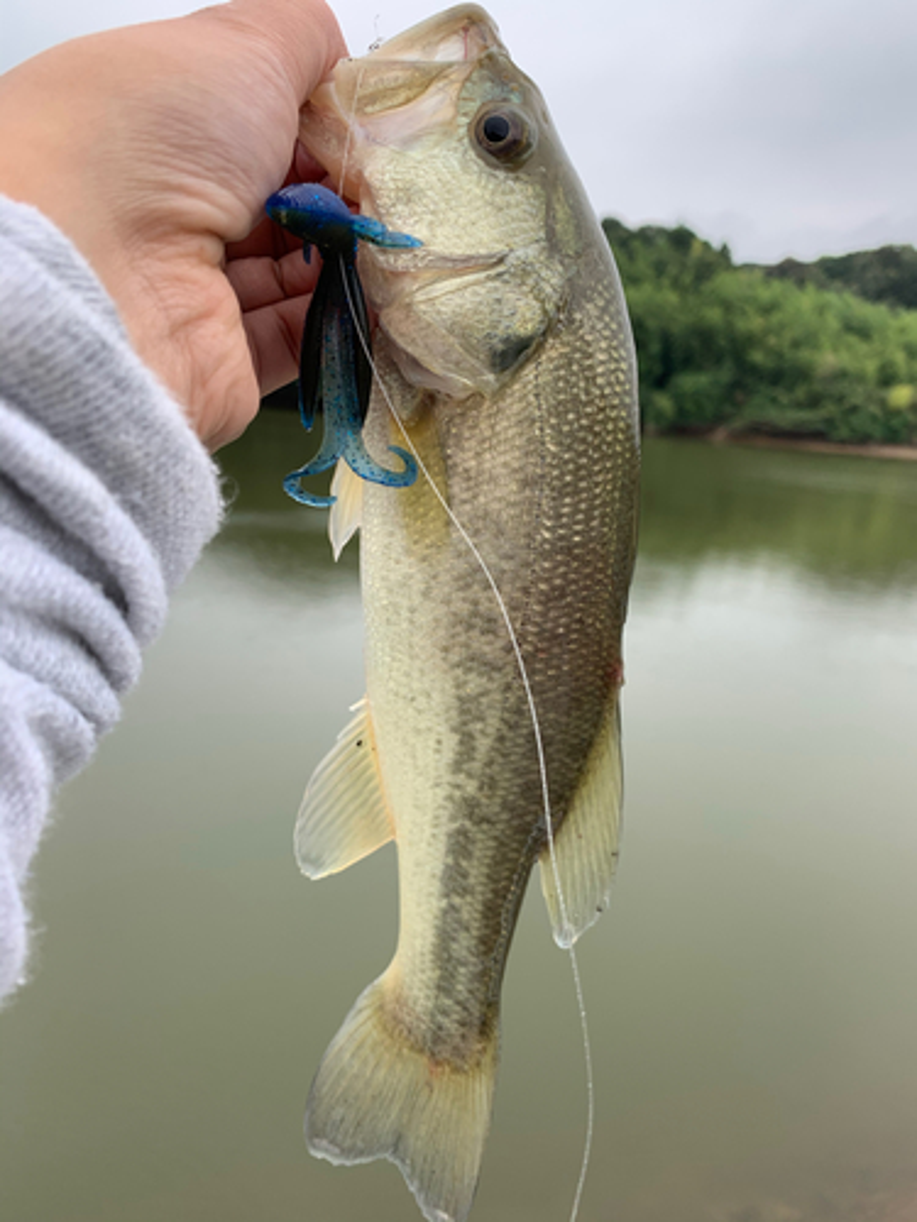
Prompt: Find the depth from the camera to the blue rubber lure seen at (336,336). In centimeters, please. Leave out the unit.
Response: 23.9

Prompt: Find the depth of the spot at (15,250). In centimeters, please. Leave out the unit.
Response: 17.9

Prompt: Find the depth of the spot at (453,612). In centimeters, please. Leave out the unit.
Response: 26.1

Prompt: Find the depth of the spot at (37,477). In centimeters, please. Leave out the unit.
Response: 18.2

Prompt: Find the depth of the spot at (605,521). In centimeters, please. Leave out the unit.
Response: 25.7

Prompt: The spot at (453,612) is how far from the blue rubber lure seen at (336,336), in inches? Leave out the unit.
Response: 3.0

